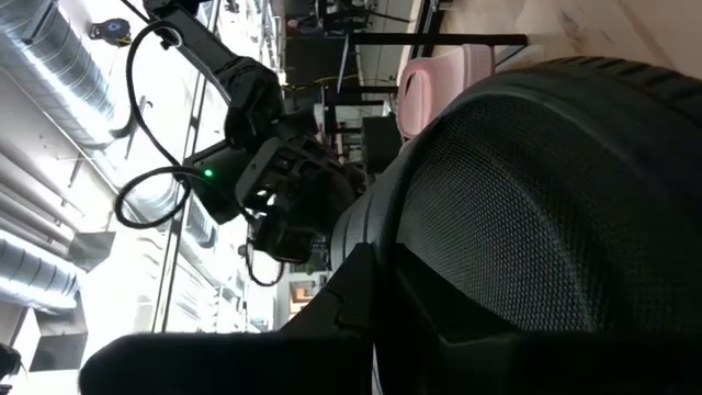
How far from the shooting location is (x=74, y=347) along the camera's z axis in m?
2.009

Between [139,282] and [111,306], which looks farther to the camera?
[139,282]

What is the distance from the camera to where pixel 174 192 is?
320.1 cm

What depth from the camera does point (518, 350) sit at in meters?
0.035

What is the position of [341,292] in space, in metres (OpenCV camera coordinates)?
(-0.002, 0.019, 0.073)

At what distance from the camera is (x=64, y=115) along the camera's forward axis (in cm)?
209.3

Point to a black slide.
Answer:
(548, 187)

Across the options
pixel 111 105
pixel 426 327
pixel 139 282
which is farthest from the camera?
pixel 139 282

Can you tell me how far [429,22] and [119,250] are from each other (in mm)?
2668

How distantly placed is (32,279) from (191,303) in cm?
208.7

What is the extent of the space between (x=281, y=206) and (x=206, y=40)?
20.3 centimetres

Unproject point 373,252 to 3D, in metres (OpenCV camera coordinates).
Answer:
(0.005, 0.014, 0.097)

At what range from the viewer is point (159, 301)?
2.694m

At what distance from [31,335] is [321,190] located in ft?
8.093

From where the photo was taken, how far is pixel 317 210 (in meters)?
0.304

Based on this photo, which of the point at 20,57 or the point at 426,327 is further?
the point at 20,57

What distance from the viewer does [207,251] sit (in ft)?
12.835

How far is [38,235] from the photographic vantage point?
2049 millimetres
